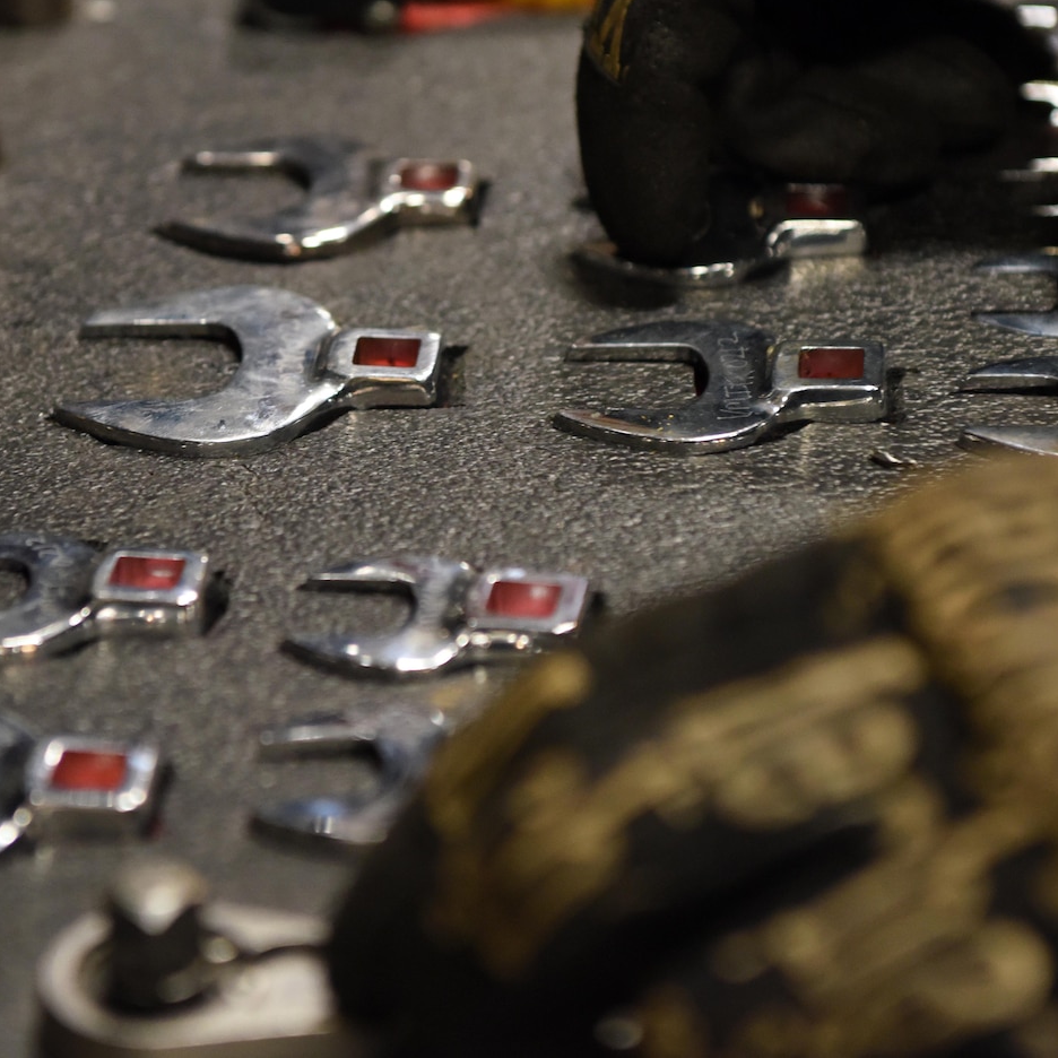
Depth of the crowfoot wrench @ (262, 375) from the viewer in inches?

About 23.8 inches

Give an estimate of the overall length of the crowfoot wrench @ (262, 375). In inches, please.

About 2.7 inches

